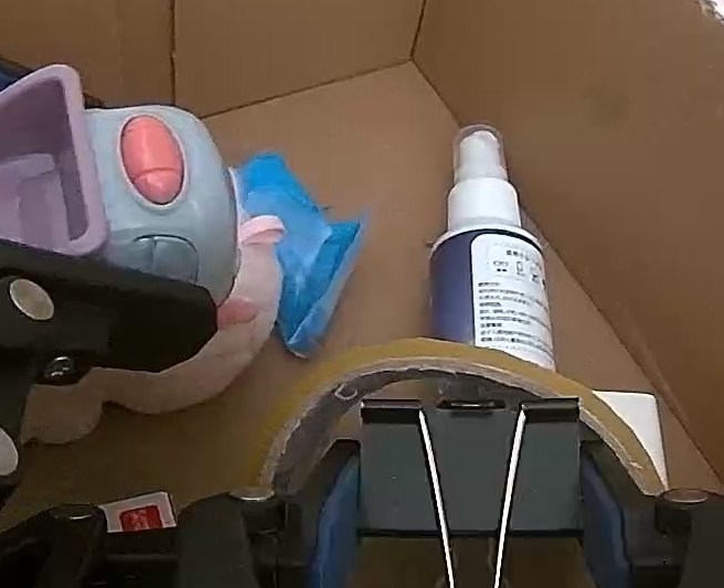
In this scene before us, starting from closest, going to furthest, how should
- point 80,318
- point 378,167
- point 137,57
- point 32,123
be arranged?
1. point 80,318
2. point 32,123
3. point 137,57
4. point 378,167

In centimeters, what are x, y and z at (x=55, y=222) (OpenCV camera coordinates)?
(-5.4, -1.2, 13.7)

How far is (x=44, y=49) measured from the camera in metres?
0.224

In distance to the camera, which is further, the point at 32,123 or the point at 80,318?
the point at 32,123

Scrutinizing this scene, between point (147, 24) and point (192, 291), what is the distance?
0.435 ft

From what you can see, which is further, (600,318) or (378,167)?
(378,167)

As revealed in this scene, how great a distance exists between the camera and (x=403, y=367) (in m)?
0.147

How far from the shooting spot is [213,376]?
19.8cm

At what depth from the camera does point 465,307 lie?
0.218 m

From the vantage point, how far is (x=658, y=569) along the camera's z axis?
0.090 metres

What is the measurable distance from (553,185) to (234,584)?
0.200 m

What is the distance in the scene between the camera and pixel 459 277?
22.4cm

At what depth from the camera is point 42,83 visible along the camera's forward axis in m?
0.134

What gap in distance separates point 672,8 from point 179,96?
161 mm

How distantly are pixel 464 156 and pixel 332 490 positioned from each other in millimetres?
164

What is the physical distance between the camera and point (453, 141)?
0.291m

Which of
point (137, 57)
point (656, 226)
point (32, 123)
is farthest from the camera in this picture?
point (137, 57)

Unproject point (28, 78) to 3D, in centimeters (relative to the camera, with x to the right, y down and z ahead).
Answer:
(-6.0, -3.7, 13.5)

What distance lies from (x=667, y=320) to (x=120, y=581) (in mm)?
177

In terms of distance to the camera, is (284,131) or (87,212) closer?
(87,212)

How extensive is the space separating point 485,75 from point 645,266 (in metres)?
0.087

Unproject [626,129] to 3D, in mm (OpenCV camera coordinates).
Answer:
(71, -45, 212)

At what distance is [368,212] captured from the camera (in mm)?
270
